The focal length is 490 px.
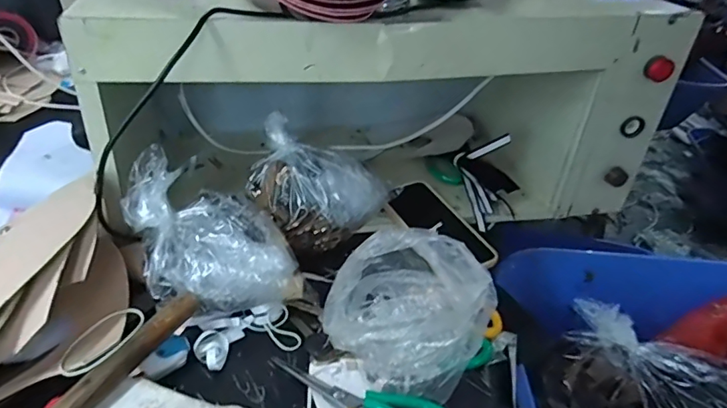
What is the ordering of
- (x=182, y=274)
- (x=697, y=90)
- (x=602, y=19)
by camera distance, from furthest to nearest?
1. (x=697, y=90)
2. (x=602, y=19)
3. (x=182, y=274)

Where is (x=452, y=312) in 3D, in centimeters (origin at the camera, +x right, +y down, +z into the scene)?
(7.6, 9.3, 43.5)

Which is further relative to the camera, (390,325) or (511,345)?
(511,345)

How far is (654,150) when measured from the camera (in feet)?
8.09

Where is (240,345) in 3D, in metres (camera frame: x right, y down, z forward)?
(-0.119, 0.136, 0.477)

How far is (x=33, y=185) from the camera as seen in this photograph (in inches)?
22.61

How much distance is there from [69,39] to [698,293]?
92.2 centimetres

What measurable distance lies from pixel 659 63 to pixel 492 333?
367 millimetres

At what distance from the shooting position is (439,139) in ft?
2.69

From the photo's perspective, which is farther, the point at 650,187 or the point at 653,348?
the point at 650,187

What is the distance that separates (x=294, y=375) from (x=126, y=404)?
0.14 meters

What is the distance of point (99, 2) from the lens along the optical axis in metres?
0.46

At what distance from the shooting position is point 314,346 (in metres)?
0.47

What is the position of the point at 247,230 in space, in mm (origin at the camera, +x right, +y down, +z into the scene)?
(-118, 26, 495)

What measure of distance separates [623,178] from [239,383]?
0.54 m

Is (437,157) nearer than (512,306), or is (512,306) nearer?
(512,306)

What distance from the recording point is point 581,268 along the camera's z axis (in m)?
0.81

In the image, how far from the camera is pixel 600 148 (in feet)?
2.17

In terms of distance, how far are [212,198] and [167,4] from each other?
21.3 centimetres

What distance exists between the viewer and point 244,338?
1.583ft

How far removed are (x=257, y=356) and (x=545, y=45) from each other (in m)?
0.49

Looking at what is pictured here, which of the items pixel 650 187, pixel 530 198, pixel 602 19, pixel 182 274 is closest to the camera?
pixel 182 274

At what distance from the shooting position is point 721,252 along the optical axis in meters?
1.85
